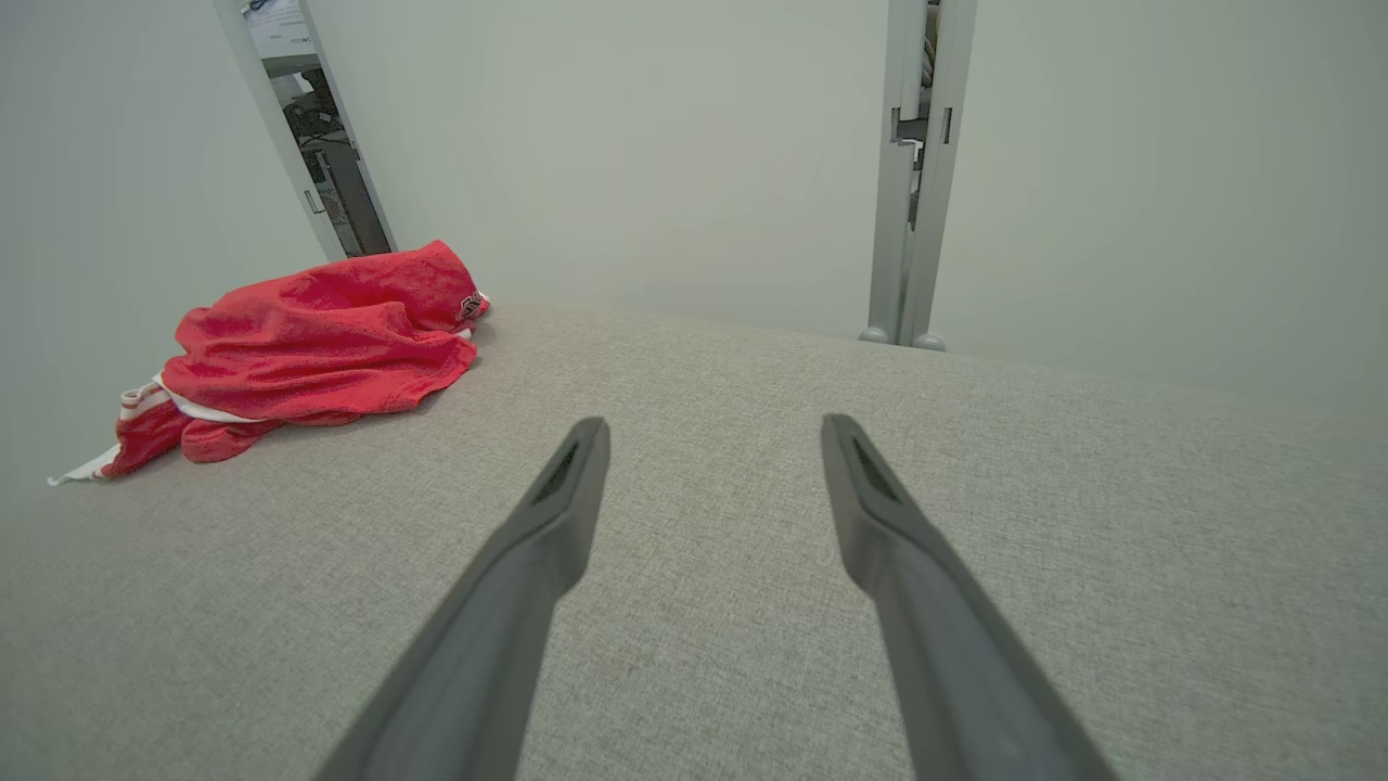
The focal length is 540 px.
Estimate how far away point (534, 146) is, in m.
0.821
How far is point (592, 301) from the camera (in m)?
0.926
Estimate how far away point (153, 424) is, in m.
0.372
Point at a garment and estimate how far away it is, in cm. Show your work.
Pixel: (325, 345)
Edges: (241, 288), (278, 426)
Apparent size = √((278 - 241)² + (426 - 288)²) = 143 px
Real size ≈ 9.8 cm
Depth = focal length · real size / apparent size = 540 · 9.8 / 143 = 37.0 cm
